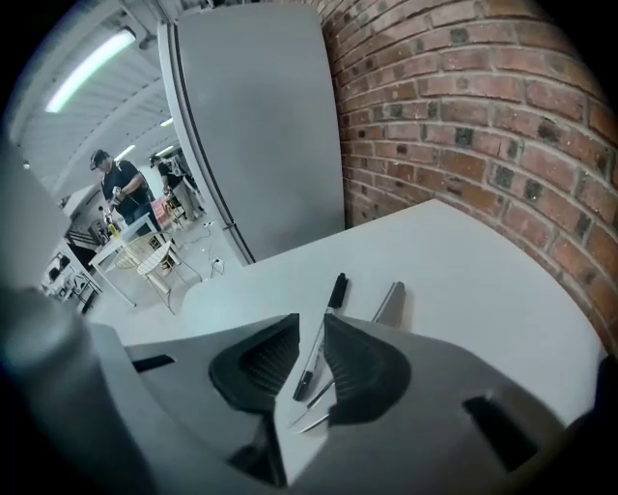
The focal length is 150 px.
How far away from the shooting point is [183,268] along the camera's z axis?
1466 mm

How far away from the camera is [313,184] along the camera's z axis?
0.558m

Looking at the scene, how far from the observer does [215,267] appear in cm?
138.1

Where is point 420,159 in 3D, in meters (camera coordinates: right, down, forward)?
(0.294, -0.228, 0.304)

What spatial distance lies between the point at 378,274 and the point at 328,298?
0.074 m

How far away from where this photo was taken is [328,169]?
0.548m

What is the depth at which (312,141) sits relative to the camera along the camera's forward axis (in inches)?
18.32

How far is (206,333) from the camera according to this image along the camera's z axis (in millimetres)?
150

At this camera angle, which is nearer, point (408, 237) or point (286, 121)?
point (408, 237)

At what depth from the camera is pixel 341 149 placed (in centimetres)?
61.7

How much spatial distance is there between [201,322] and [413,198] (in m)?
0.572

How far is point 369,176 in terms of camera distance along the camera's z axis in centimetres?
52.7

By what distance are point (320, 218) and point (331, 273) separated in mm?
486

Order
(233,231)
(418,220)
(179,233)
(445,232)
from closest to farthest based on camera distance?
(445,232), (418,220), (233,231), (179,233)

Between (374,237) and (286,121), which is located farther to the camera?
(286,121)

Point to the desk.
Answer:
(483, 279)

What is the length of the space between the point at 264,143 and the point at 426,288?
1.824 ft

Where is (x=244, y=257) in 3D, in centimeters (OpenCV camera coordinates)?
(-29.7, 6.2, 61.6)
